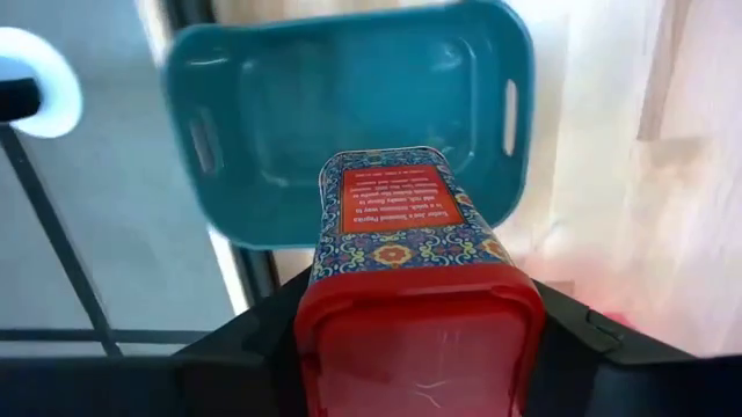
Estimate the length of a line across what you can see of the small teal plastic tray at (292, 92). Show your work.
Actual span ~ 15.8 cm
Edge pixels: (180, 143), (531, 110)
Apparent span = sqrt((531 - 180)**2 + (143 - 110)**2) = 353 px
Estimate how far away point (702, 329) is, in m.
0.27
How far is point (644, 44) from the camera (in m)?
0.19
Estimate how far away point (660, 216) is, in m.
0.23
